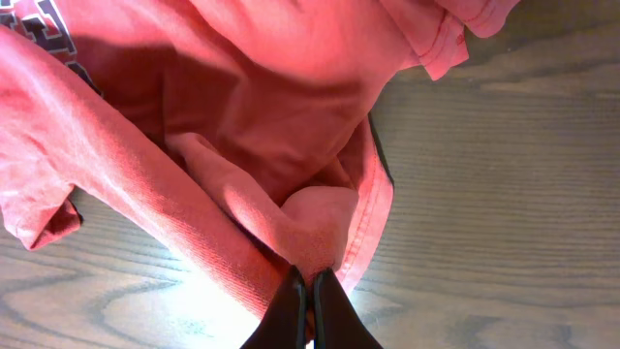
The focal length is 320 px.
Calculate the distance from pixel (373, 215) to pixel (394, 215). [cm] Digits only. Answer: 1.8
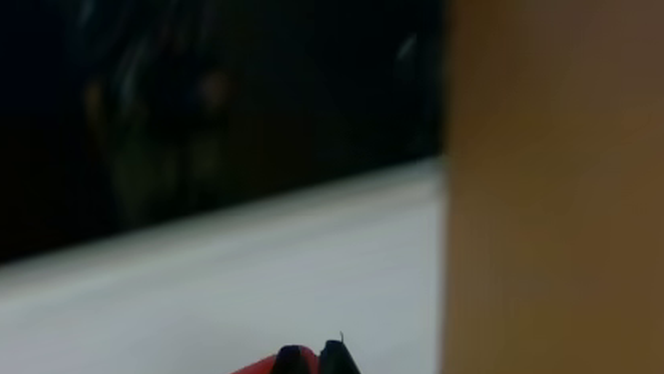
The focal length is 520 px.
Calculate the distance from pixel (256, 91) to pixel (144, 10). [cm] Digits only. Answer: 14.8
